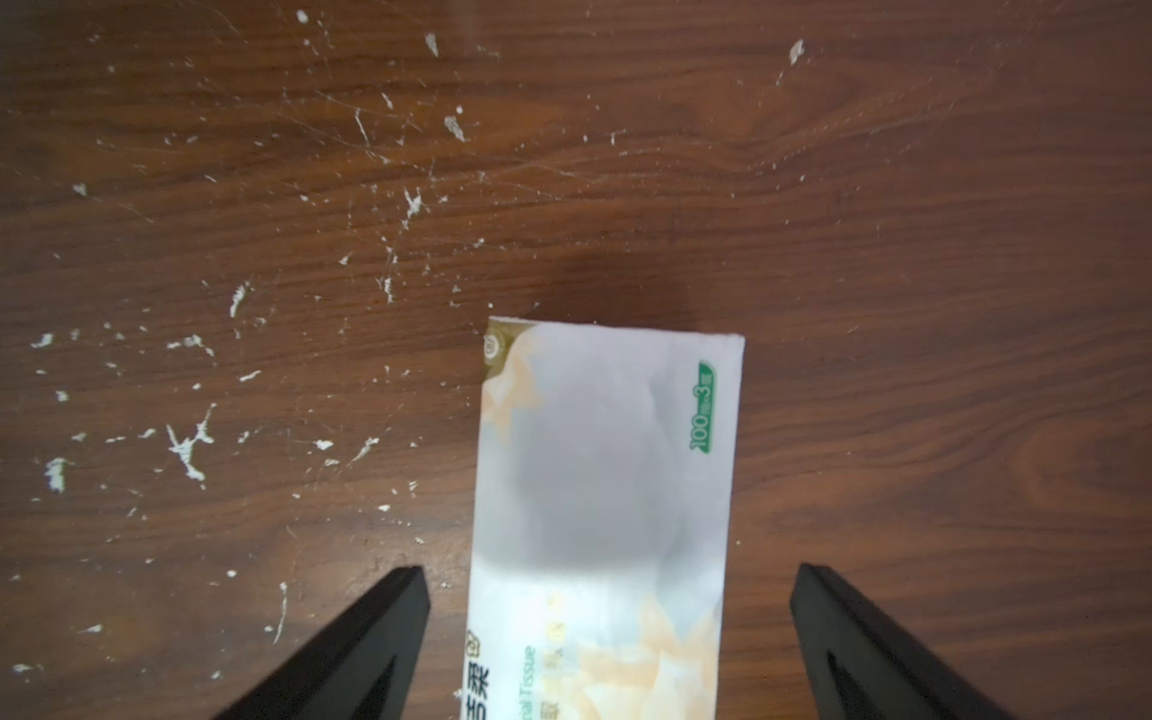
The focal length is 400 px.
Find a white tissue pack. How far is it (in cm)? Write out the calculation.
Location: (605, 406)
Endpoints: (474, 518), (726, 537)
Apparent span = √((726 - 474)² + (537 - 518)²) = 253 px
Real span ≈ 8.6 cm
Distance = focal length × real span / apparent span = 400 × 8.6 / 253 = 13.6 cm
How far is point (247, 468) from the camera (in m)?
0.19
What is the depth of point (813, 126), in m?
0.20
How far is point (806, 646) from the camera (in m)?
0.08
